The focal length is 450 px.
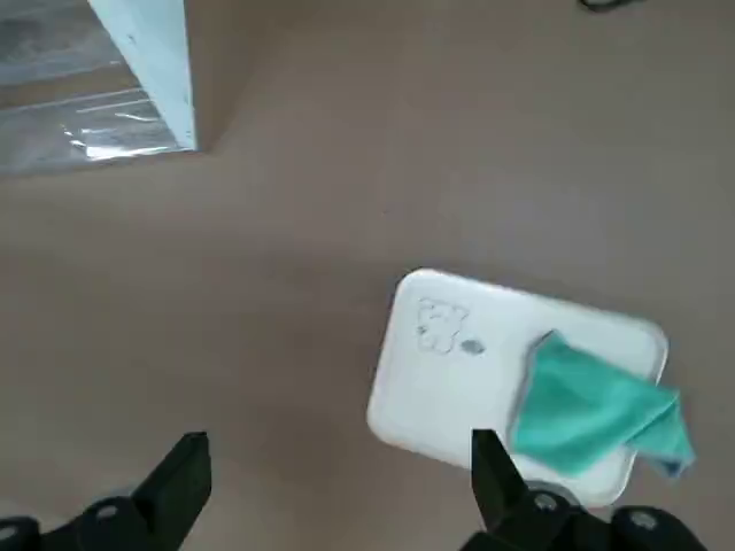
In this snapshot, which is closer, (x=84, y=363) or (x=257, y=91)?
(x=257, y=91)

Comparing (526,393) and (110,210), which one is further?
(110,210)

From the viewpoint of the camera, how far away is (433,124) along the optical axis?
0.52 meters

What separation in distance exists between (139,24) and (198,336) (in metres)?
0.38

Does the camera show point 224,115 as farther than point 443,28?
Yes

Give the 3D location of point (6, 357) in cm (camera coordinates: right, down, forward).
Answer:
(-54.7, 12.1, 66.5)

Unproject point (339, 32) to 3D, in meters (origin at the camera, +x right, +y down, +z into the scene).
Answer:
(-0.036, -0.297, 0.536)

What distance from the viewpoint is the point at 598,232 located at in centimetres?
49.5

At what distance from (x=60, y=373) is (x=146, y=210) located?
0.28 m

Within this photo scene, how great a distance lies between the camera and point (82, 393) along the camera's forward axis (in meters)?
0.64

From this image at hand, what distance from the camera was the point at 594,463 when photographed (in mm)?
487

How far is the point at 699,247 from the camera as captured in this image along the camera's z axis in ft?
1.56

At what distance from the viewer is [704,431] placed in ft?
1.60

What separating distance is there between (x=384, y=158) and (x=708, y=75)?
0.35m

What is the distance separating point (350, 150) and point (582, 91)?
0.27 meters

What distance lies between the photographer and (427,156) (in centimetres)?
52.6

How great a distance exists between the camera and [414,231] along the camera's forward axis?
1.756 ft

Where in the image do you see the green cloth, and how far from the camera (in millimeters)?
[592, 409], 471 millimeters
